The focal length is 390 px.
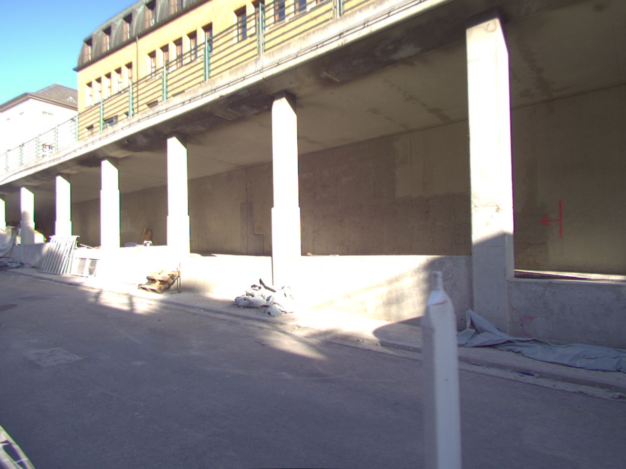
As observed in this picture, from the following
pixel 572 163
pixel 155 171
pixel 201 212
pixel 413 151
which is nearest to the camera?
pixel 572 163

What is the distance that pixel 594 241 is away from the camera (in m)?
8.84

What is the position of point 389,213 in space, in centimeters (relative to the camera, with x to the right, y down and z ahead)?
(232, -62, 1191)

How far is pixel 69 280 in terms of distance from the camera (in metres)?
13.2

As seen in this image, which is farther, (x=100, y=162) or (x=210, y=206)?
(x=210, y=206)

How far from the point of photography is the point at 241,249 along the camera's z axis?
16016 millimetres

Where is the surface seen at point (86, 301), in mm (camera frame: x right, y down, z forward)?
(-5468, 1559, 9225)

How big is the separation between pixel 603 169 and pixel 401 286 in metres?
5.77

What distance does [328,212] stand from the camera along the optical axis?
1335 cm

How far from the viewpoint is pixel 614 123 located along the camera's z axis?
862 cm

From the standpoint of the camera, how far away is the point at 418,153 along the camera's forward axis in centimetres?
1138

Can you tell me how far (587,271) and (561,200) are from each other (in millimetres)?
1635

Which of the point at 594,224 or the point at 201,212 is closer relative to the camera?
the point at 594,224

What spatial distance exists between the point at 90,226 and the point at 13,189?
5641mm

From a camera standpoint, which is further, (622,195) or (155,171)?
(155,171)

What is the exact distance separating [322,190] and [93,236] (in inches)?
688

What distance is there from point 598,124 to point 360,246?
6.64 m

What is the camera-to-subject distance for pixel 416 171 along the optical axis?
11451 millimetres

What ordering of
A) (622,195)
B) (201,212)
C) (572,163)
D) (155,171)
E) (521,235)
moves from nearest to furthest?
(622,195) < (572,163) < (521,235) < (155,171) < (201,212)

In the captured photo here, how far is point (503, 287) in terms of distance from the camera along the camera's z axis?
553 centimetres

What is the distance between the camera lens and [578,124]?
356 inches

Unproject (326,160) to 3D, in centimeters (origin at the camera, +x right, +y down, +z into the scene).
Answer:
(47, -247, 1340)

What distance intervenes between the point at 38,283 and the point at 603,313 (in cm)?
1487
